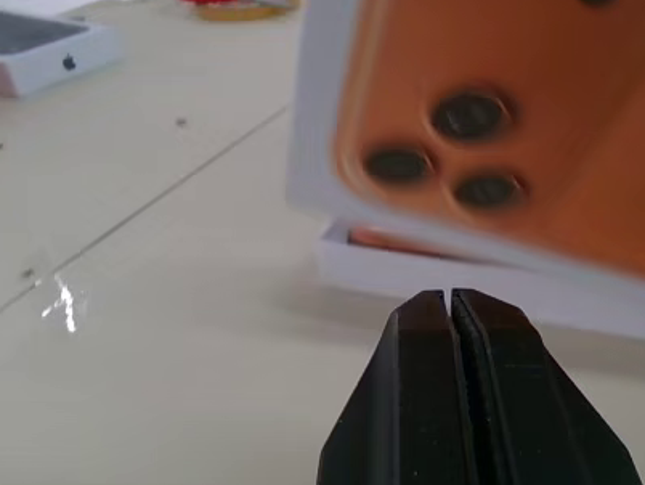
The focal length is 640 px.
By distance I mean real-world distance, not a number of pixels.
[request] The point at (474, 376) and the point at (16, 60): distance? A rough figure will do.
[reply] It comes to 50 centimeters.
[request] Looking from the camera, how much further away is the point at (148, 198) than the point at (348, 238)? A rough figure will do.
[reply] Looks like 9 centimeters.
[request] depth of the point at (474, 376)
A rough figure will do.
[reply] It's about 7 centimeters away.
